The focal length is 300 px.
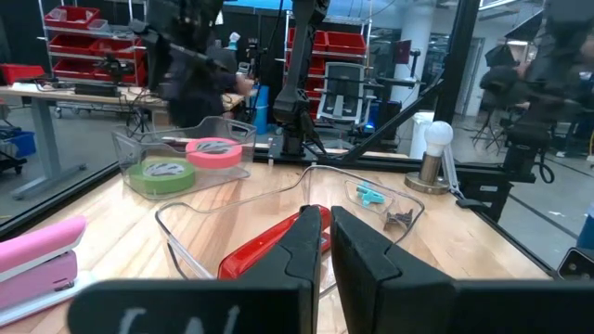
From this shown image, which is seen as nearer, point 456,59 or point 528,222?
point 456,59

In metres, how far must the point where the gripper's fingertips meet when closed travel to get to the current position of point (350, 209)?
0.458

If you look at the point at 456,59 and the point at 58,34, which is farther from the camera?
the point at 58,34

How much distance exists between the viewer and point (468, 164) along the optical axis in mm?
804

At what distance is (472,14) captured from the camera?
65.1 cm

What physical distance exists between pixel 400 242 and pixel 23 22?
16.466ft

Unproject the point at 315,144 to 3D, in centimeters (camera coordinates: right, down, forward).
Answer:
(4.2, -6.9, 81.2)

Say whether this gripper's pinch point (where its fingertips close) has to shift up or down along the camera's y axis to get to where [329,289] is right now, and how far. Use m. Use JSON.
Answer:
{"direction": "down", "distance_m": 0.122}

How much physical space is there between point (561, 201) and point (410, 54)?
2323mm

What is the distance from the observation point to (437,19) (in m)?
4.002

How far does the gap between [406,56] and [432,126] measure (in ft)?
11.993

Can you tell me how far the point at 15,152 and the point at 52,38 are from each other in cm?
193.9

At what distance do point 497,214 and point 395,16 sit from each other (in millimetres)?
3952

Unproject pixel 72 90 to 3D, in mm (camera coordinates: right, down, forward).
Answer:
(-1491, -522, 1955)

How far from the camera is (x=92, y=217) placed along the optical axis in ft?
1.503

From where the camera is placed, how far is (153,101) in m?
1.929

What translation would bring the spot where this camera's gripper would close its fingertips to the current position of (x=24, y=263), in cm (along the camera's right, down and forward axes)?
(-25.6, 6.4, 15.7)

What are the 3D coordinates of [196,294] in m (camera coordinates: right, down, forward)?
(-0.012, 0.015, 0.035)

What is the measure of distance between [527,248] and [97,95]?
2.274 metres

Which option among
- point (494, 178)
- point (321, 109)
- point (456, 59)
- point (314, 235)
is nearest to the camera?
point (314, 235)

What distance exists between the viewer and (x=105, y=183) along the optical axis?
1.889 ft

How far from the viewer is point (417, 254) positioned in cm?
43.1

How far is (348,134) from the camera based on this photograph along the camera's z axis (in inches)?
139.97

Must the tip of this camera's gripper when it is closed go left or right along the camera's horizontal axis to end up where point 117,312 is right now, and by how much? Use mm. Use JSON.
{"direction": "left", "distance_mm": 31}

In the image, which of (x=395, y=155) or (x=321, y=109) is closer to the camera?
(x=395, y=155)

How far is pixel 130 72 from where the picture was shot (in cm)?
249.9

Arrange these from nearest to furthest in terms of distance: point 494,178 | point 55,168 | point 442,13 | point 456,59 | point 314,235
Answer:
point 314,235
point 456,59
point 494,178
point 55,168
point 442,13
